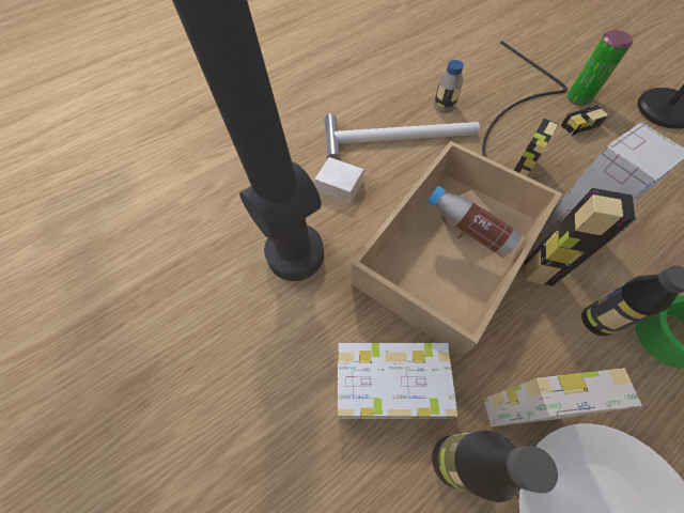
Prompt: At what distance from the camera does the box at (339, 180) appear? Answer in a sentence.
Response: In this image, the depth of the box at (339, 180) is roughly 650 mm.

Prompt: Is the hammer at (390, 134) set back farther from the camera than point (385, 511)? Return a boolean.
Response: True

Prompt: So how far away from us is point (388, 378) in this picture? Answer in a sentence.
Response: The photo places point (388, 378) at a depth of 478 mm.

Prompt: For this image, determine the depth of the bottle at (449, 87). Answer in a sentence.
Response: In camera coordinates, the bottle at (449, 87) has a depth of 722 mm.

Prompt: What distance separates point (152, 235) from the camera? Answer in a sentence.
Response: Along the camera's viewing axis, point (152, 235) is 641 mm out.

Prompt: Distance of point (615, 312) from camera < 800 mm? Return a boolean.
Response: True

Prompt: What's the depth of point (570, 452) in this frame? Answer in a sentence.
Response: From where the picture was taken, point (570, 452) is about 461 mm away.

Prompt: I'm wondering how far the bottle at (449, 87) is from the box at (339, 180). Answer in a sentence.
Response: The 3D distance between the box at (339, 180) and the bottle at (449, 87) comes to 308 mm.

